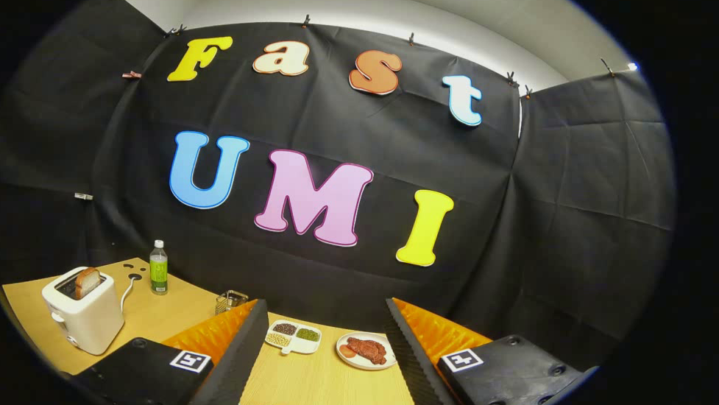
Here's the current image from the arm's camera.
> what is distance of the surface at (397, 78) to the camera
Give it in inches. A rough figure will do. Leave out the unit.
32
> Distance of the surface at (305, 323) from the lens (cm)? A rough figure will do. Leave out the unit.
68
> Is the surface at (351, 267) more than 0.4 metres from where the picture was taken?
yes
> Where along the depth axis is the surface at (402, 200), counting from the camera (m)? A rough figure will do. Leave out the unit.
0.82
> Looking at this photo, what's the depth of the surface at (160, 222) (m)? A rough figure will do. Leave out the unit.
0.70
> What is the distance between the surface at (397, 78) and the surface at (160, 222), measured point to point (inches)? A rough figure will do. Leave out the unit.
45
